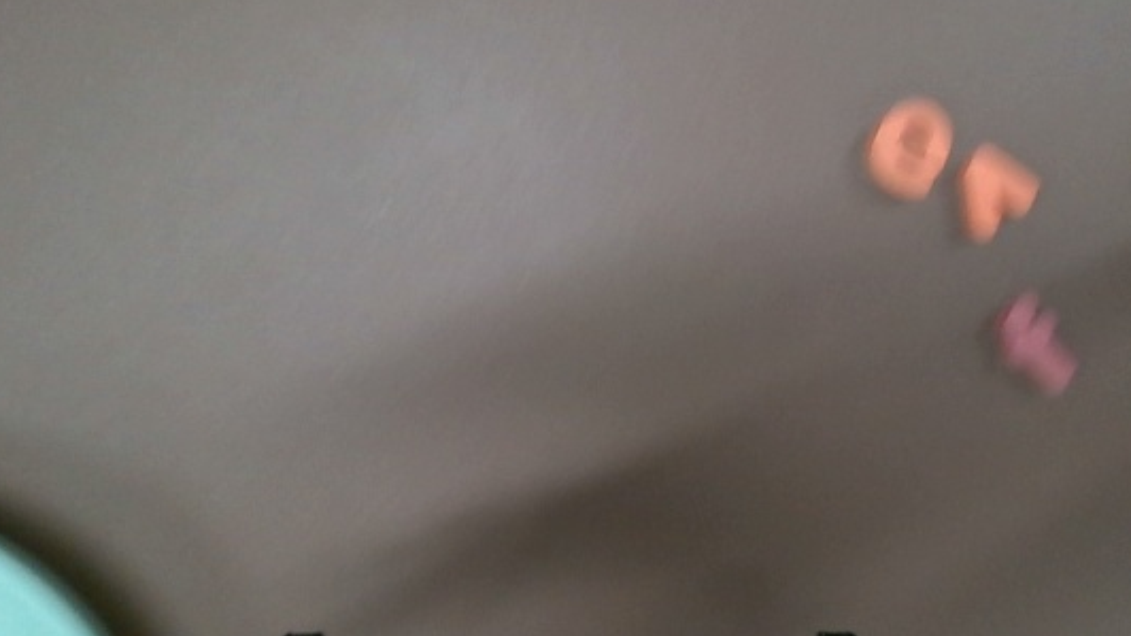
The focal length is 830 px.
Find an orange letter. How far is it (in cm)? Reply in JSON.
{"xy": [908, 147], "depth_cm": 26.1}
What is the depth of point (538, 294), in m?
0.260
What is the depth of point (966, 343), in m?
0.276
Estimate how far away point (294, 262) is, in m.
0.251
